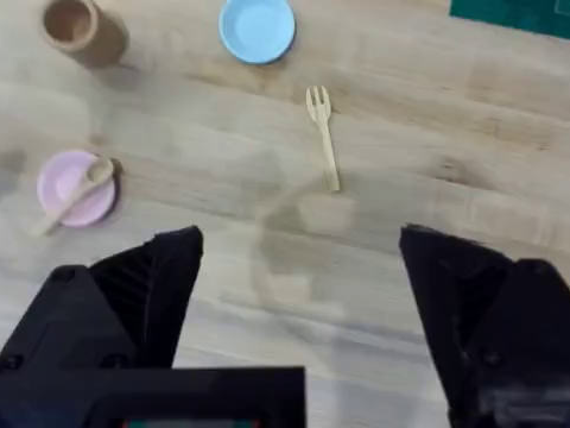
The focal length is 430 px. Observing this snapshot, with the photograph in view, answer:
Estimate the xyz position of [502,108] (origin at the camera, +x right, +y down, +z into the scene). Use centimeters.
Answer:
(23.6, -11.4, 46.1)

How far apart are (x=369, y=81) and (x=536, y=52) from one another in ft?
0.60

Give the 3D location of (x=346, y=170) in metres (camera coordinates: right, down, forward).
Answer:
(0.066, -0.047, 0.466)

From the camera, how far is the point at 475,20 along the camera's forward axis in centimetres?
45.8

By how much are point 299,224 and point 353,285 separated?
0.291 ft

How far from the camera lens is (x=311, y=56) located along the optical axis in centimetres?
46.3

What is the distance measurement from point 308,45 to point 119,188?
9.97 inches

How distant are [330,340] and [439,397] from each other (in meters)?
0.14

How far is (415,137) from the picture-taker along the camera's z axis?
1.521 ft

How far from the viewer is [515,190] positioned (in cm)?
46.4

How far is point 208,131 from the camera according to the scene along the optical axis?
0.47 meters

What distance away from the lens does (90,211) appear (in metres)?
0.46

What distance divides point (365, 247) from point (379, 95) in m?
0.17

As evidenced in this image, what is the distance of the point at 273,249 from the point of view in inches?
18.49

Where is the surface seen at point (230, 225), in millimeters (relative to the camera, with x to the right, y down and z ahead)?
(-58, 12, 470)

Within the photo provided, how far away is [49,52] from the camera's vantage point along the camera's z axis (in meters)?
0.47

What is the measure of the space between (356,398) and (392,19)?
41.3cm

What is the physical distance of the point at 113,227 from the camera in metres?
0.47
